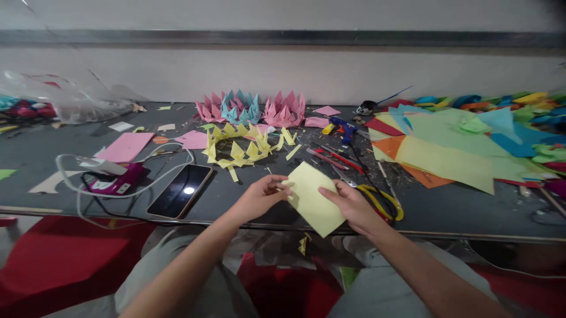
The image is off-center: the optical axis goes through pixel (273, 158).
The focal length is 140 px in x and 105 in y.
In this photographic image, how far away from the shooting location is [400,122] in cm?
50.7

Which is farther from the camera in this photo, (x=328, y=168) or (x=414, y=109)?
(x=414, y=109)

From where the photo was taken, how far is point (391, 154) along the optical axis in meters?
0.403

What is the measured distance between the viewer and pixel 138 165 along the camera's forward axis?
0.346 m

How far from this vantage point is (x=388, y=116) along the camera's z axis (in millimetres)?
537

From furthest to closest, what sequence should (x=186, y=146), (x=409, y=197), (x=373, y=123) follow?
(x=373, y=123), (x=186, y=146), (x=409, y=197)

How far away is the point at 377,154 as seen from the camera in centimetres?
40.3

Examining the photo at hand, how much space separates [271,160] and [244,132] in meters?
0.150

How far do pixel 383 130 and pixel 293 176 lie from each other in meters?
0.419

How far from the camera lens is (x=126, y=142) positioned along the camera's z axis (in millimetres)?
431

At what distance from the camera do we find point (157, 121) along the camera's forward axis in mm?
509

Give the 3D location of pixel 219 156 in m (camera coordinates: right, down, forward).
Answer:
(-0.156, -0.008, 0.402)

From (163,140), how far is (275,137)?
1.160 feet

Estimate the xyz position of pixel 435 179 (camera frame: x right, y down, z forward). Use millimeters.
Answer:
(402, 69, 348)

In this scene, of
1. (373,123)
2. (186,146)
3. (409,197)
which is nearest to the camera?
(409,197)

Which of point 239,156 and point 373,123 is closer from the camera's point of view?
point 239,156

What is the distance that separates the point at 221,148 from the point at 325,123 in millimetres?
379

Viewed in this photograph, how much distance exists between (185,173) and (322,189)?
320mm

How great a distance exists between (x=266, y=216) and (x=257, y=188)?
9.8cm

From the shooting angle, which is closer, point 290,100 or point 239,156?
point 239,156

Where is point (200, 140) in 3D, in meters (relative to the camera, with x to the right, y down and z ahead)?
(-0.236, -0.077, 0.447)

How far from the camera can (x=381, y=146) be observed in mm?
426

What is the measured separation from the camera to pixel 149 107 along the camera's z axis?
0.572 metres
